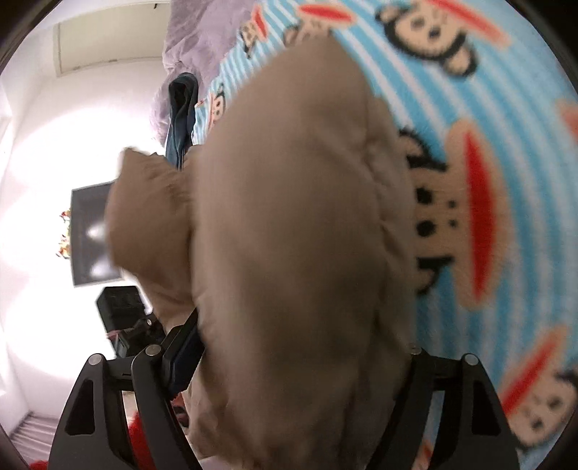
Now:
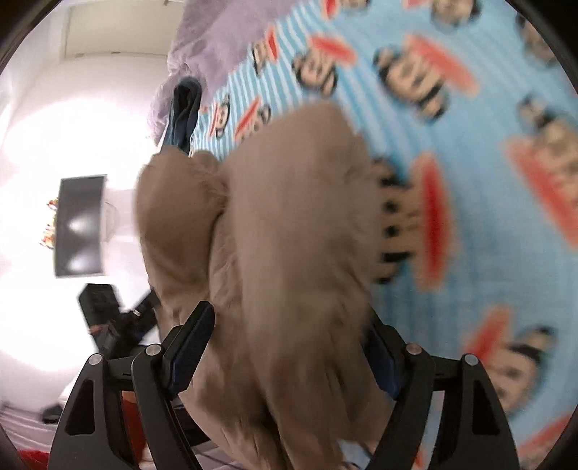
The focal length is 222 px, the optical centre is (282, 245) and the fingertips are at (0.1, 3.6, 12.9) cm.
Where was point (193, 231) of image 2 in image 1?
[167, 249]
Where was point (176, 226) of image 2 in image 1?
[146, 246]
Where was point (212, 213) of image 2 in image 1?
[185, 222]
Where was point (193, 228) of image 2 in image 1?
[167, 245]
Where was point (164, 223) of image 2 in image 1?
[131, 245]
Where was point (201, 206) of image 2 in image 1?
[168, 216]
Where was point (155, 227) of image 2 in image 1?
[122, 251]
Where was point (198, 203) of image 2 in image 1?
[164, 213]
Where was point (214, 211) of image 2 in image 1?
[187, 220]
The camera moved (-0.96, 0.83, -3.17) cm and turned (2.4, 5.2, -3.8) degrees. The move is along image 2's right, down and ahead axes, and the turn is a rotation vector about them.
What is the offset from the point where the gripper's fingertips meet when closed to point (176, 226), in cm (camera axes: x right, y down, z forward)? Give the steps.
In image 1: (146, 246)
Lens distortion: too large to triangulate
Depth by eye ≈ 13.3 cm
Right of the camera ≈ -6.9 cm
Down from the camera ≈ -1.2 cm
Offset = (right, down, depth) − fingertips = (-6.9, -1.2, 13.3) − (0.1, 3.6, 12.9) = (-7.0, -4.8, 0.4) cm
Between the fingers? no
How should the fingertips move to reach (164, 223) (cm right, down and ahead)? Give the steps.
In image 1: (131, 245)
Lens distortion: too large to triangulate
Depth by eye ≈ 13.0 cm
Right of the camera ≈ -7.7 cm
Down from the camera ≈ -1.4 cm
Offset = (right, down, depth) − fingertips = (-7.7, -1.4, 13.0) − (0.1, 3.6, 12.9) = (-7.8, -5.0, 0.1) cm
Between the fingers? no
